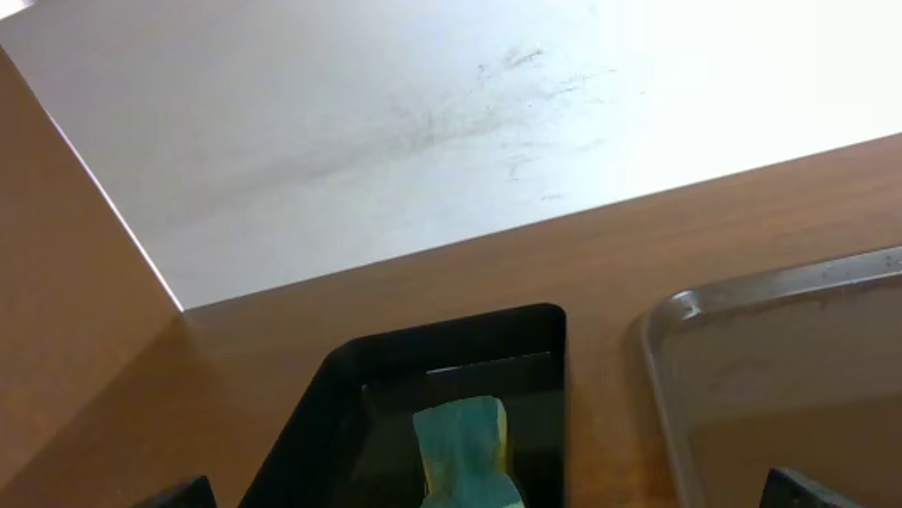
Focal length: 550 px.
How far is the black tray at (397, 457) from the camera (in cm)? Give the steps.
Real size ~ 17.8 cm
Endpoints: (269, 457), (564, 457)
Size in the image = 564 - 269 = 295 px
Depth = focal length * real size / size in the image = 550 * 17.8 / 295 = 33.2 cm
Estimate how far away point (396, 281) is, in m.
0.60
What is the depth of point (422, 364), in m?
0.42
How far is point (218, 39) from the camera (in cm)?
55.2
